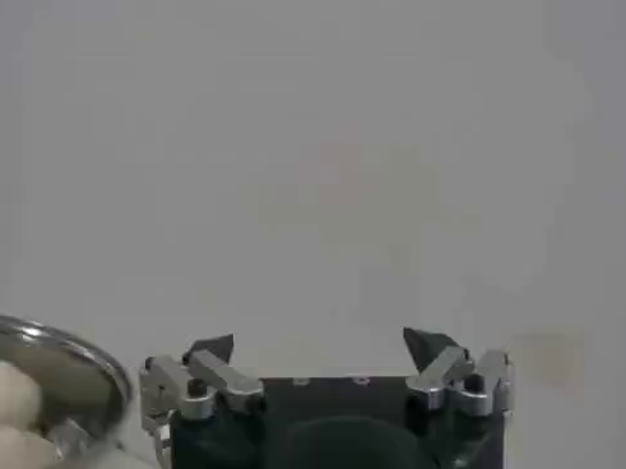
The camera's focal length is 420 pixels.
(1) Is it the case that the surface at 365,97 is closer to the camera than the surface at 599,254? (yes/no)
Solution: no
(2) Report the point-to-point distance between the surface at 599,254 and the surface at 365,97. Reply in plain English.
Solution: The surface at 599,254 and the surface at 365,97 are 0.334 meters apart.
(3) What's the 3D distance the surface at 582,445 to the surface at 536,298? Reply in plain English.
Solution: Measured in 3D, the distance from the surface at 582,445 to the surface at 536,298 is 0.170 meters.
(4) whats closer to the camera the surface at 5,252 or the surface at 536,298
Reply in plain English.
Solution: In the depth comparison of the surface at 5,252 and the surface at 536,298, the closer one is the surface at 536,298.
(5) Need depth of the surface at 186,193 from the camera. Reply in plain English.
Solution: The image puts the surface at 186,193 at a depth of 0.599 meters.
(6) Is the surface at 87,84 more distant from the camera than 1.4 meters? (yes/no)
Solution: no
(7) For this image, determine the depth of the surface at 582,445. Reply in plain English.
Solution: The camera is separated from the surface at 582,445 by 0.471 meters.
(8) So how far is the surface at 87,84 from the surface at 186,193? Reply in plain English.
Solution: From the surface at 87,84 to the surface at 186,193 it is 0.257 meters.
